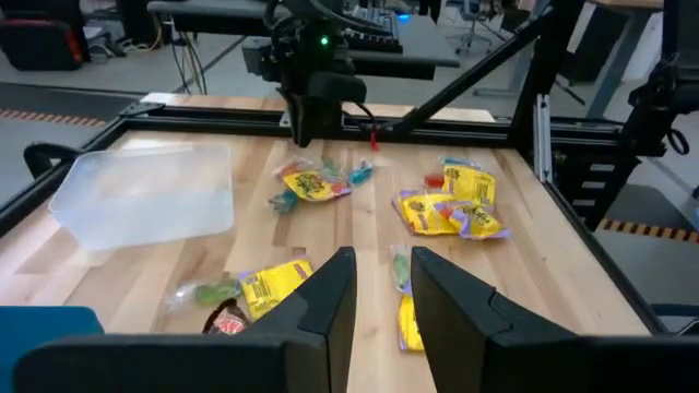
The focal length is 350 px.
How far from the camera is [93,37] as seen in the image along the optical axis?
137.18 inches

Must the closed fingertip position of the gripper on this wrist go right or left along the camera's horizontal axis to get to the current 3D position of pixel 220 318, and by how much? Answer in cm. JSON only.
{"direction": "left", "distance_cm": 13.1}

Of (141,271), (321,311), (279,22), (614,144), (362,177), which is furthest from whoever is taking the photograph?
(614,144)

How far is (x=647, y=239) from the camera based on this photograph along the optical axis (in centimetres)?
175.4

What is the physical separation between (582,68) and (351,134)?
3450 millimetres

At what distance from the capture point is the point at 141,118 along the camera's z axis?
64.5 centimetres

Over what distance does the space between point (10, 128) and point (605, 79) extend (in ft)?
12.346

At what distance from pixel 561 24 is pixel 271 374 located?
65.9cm

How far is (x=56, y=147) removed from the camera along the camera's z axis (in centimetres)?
51.6

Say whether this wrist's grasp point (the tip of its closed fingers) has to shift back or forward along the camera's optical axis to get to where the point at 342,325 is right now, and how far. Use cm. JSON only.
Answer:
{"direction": "back", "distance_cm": 3.7}

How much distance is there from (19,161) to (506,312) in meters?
2.850

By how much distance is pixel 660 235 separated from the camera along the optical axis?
70.38 inches

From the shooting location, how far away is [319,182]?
20.74 inches

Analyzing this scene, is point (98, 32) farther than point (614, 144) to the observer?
Yes

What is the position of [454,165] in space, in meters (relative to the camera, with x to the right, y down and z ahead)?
(0.165, -0.056, 0.570)

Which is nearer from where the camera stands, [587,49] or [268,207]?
[268,207]

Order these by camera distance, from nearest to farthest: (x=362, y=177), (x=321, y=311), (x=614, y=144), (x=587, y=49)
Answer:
1. (x=321, y=311)
2. (x=362, y=177)
3. (x=614, y=144)
4. (x=587, y=49)

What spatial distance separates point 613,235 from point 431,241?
5.889ft

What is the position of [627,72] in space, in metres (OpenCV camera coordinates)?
(1.531, -0.709, 1.947)

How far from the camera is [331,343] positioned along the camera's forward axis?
0.061 metres

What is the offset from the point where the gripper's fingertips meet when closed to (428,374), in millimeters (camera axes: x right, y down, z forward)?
(57, 136, 201)

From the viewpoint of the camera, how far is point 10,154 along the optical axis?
2.137 meters

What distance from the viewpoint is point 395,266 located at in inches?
16.22

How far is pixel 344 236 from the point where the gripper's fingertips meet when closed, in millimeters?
341

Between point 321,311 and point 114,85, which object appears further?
point 114,85

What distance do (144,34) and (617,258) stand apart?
4.631 metres

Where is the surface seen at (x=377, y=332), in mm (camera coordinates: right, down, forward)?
(24, 128, 342)
